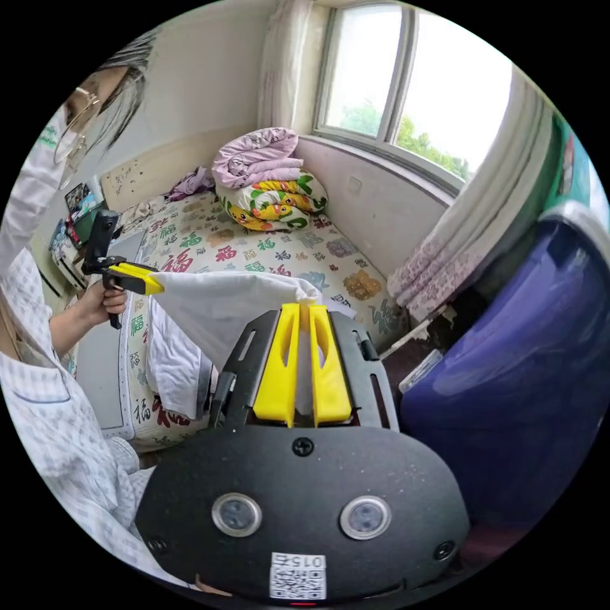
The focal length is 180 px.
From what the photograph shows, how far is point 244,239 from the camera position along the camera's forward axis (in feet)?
4.287

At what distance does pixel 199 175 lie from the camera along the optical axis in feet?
5.276

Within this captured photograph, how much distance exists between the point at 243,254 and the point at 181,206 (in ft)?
4.646

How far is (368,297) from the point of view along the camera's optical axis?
1109 millimetres

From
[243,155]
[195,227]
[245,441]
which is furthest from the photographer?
[195,227]

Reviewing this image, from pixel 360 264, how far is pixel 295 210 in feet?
2.233

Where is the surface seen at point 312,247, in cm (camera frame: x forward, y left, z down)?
(132.3, -4.0, -49.1)

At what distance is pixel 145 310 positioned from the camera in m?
0.862

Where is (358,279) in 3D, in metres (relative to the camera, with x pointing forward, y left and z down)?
(1.185, -0.348, -0.222)

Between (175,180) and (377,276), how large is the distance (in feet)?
9.065

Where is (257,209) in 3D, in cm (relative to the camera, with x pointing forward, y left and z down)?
(117.8, 37.0, -75.7)

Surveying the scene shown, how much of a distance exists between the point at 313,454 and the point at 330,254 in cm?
134.7

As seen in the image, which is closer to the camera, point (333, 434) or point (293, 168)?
point (333, 434)

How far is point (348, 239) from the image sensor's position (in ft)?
4.639

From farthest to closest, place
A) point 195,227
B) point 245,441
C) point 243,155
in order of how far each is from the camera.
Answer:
1. point 195,227
2. point 243,155
3. point 245,441

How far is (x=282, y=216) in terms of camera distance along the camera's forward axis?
1.307 meters

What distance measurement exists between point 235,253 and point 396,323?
47.34 inches

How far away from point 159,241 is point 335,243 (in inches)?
63.44

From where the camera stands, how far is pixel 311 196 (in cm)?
137.3

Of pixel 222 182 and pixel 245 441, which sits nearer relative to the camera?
pixel 245 441

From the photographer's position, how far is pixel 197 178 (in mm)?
1614

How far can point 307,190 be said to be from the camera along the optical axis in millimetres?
1320

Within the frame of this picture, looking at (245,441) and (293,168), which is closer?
(245,441)
